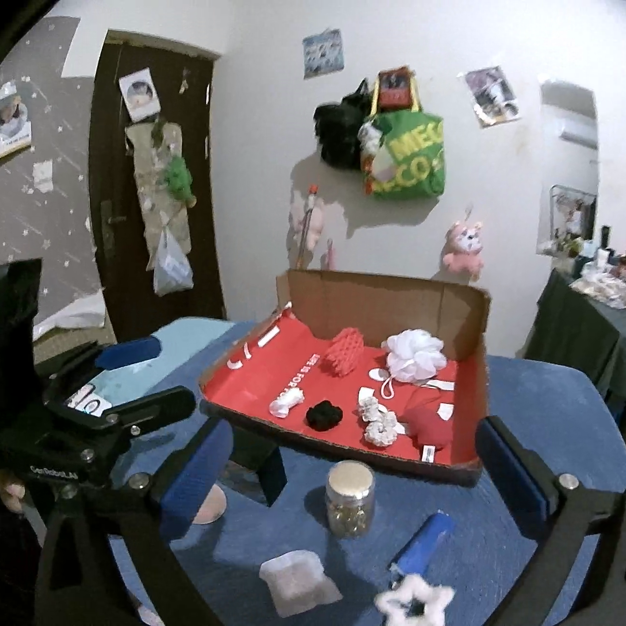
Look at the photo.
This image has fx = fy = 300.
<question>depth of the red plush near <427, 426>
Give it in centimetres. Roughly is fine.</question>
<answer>Close to 32 cm.</answer>
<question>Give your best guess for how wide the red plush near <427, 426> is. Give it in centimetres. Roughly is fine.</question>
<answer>Looks like 4 cm.</answer>
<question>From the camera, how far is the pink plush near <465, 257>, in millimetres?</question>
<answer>It's 1142 mm away.</answer>
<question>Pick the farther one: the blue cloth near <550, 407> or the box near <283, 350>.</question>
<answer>Looks like the box.</answer>
